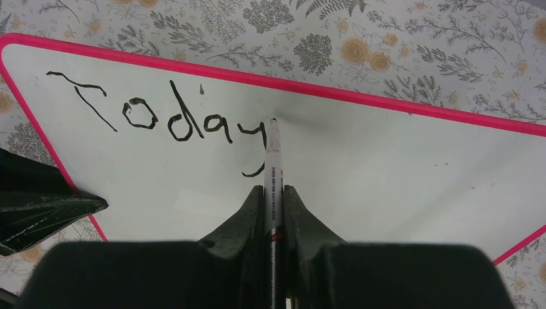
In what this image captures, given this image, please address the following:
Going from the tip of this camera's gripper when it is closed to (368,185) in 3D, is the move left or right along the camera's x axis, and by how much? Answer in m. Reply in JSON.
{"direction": "right", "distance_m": 0.073}

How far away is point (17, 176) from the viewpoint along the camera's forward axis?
242mm

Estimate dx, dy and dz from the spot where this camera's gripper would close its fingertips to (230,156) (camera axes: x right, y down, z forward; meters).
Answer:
(-0.034, -0.019, 0.066)

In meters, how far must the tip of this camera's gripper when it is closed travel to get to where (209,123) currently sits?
0.079

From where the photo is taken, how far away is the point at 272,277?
0.095m

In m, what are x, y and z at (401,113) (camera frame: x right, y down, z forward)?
(0.077, -0.027, 0.171)

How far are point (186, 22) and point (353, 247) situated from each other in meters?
0.455

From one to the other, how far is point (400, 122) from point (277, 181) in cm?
9.5

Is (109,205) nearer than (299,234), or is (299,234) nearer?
(299,234)

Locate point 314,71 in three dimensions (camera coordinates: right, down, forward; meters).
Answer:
(0.057, -0.127, 0.407)

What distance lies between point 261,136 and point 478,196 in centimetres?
17.0

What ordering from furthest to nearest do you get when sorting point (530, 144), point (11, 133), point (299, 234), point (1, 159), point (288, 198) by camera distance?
point (11, 133) → point (1, 159) → point (530, 144) → point (288, 198) → point (299, 234)

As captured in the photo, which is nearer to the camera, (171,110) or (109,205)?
(171,110)

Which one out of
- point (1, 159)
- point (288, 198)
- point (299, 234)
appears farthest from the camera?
point (1, 159)

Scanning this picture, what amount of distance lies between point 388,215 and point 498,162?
0.088 m

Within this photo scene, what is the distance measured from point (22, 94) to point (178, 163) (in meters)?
0.120

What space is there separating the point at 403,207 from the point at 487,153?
0.073 metres

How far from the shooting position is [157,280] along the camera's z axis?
1.24 inches

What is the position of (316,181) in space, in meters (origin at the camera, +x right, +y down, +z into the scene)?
(0.032, 0.019, 0.221)

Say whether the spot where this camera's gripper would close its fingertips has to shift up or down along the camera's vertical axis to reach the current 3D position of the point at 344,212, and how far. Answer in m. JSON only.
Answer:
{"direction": "down", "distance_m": 0.030}

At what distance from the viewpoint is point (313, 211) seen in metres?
0.247

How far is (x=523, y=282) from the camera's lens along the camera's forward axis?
15.47 inches

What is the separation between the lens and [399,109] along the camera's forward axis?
0.169 meters

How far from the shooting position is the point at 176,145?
216 millimetres

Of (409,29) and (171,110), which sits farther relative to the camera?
(409,29)

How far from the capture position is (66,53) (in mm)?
176

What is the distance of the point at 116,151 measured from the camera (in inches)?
9.06
